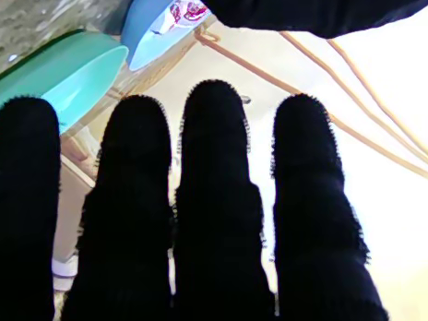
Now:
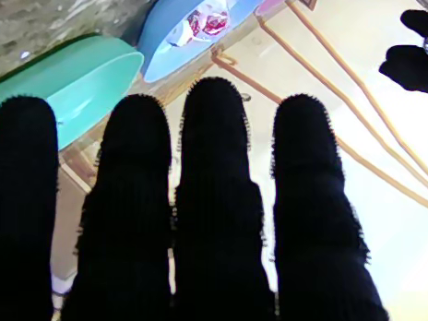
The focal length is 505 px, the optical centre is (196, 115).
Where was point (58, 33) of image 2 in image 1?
[44, 34]
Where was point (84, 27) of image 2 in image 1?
[68, 25]
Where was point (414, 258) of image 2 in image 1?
[400, 219]
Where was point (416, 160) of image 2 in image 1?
[399, 124]
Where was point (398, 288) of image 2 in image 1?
[386, 248]
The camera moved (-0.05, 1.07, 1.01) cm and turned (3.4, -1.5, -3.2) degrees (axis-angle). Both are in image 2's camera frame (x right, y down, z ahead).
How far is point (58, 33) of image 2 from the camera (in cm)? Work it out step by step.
Same point in image 1: (44, 34)
Lens distortion: small
Without the rotation = (44, 34) rotated by (-3.4, 1.5, 3.2) degrees = (63, 57)
Parallax in y = 57 - 33 = 24 px
Pixels from centre = 57 - 115 = -58 px
Depth = (focal length * move down - pixels from centre * move ahead) / parallax = (505 * 1.07 - (-58) * 1.01) / 24 = (540.35 - (-58.58)) / 24 = 598.93 / 24 = 25.0 cm
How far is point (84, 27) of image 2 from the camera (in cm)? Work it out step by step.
Same point in image 1: (68, 25)
Lens distortion: small
Without the rotation = (68, 25) rotated by (-3.4, 1.5, 3.2) degrees = (87, 50)
Parallax in y = 50 - 27 = 23 px
Pixels from centre = 50 - 115 = -65 px
Depth = (focal length * move down - pixels from centre * move ahead) / parallax = (505 * 1.07 - (-65) * 1.01) / 23 = (540.35 - (-65.65)) / 23 = 606 / 23 = 26.3 cm
